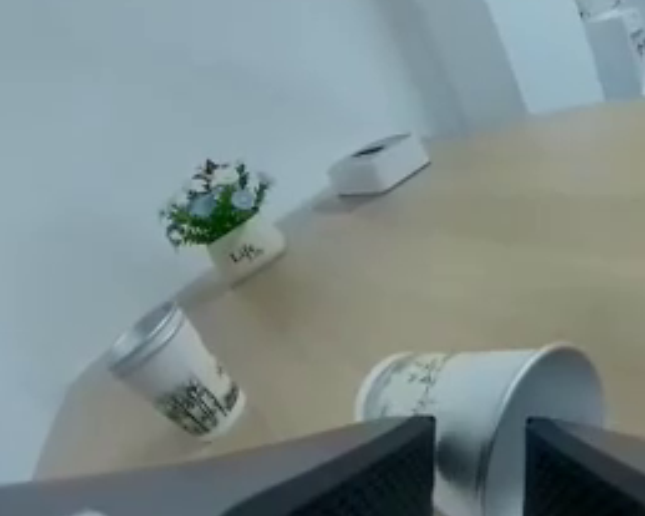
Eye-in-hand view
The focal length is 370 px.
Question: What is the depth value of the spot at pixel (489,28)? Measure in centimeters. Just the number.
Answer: 87.9

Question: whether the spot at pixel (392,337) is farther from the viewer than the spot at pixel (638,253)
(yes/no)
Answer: Yes

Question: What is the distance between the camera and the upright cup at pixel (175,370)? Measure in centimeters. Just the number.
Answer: 28.7

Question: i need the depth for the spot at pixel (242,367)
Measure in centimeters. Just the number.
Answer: 39.5

